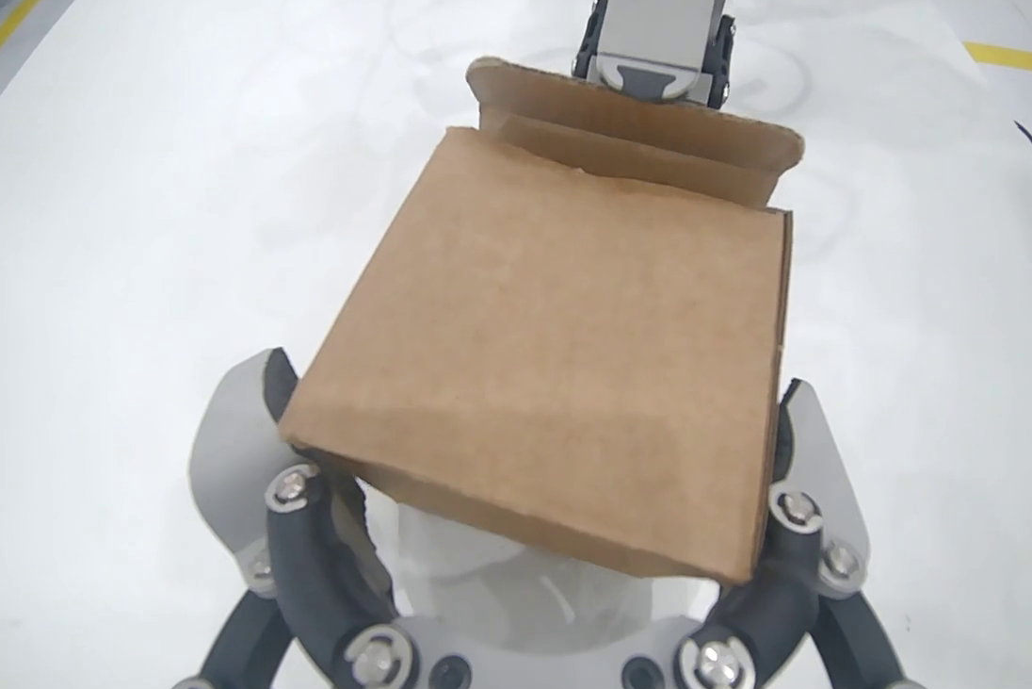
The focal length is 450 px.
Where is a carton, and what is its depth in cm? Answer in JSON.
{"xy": [561, 347], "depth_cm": 8.2}
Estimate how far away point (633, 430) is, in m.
0.076
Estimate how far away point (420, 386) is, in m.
0.077
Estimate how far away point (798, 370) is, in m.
0.172
